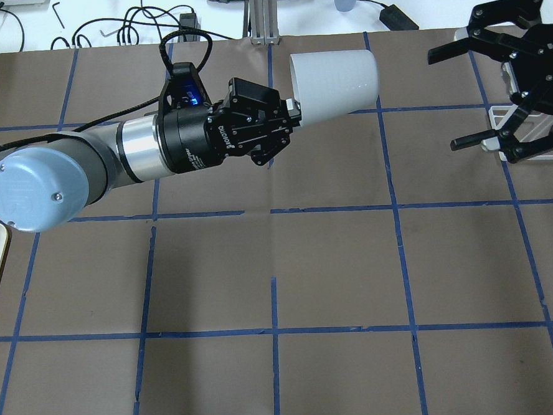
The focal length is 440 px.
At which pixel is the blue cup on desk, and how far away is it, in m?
(344, 2), 1.179 m
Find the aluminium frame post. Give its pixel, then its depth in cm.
(264, 19), 99.7 cm
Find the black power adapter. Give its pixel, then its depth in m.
(393, 17), 1.155 m
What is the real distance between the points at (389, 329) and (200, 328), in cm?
33.9
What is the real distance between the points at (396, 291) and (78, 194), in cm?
59.4
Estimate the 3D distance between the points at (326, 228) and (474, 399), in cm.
38.7
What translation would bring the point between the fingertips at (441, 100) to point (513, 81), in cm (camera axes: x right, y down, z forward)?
5.5, -1.0, -2.7
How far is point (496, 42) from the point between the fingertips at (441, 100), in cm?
6.7
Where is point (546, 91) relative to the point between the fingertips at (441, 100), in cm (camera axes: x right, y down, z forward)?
7.4, 0.4, -4.4
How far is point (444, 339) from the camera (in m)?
0.764
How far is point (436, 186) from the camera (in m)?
0.888
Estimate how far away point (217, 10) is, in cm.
123.6
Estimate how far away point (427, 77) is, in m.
0.999
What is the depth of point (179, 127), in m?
0.484
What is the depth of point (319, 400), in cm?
73.5
